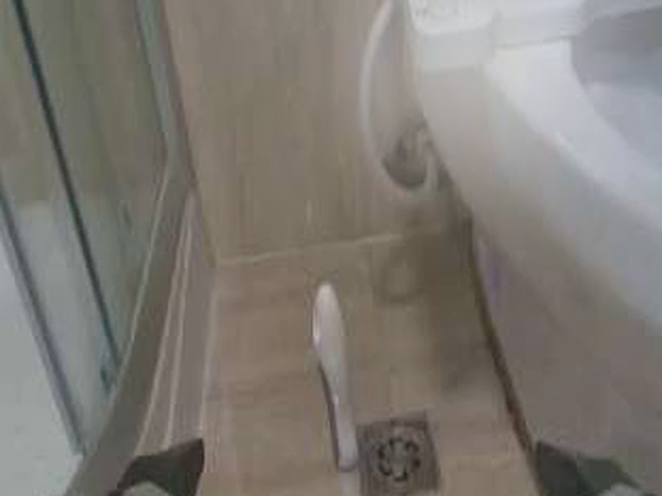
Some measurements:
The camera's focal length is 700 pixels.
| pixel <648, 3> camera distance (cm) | 57.3 |
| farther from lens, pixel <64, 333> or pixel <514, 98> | pixel <64, 333> |
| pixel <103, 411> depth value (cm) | 75.6 |
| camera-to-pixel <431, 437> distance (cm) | 89.4 |
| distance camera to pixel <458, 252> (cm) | 115.4 |
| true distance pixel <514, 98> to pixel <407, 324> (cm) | 55.9 |
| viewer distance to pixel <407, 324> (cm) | 104.8 |
